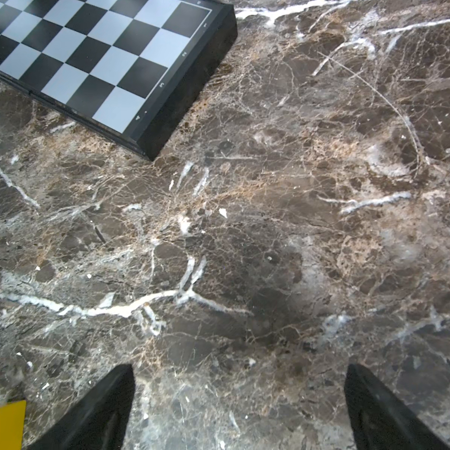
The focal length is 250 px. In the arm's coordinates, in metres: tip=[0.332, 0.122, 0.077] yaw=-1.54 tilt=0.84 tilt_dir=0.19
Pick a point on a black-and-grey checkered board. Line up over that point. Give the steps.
Black-and-grey checkered board: pixel (92, 51)
Going straight down, the gripper lands at: (257, 359)
Offset right in the image ≈ -0.136 m
Offset up in the image ≈ 0.228 m
Image right, in the arm's axes = (cos(yaw), sin(yaw)) = (cos(-1.54), sin(-1.54)) = (0.031, -1.000)
Image up, in the arm's axes = (-sin(yaw), cos(yaw)) = (1.000, 0.031)
Move = offset right × image right + offset up × image up = -0.136 × (0.031, -1.000) + 0.228 × (1.000, 0.031) = (0.224, 0.143) m
Goal = tip + move = (0.332, 0.122) + (0.224, 0.143) = (0.556, 0.265) m
Length of the move = √(0.224² + 0.143²) = 0.266 m
Lined up before moving (within 0.02 m)? 0.266 ≥ 0.02, so no
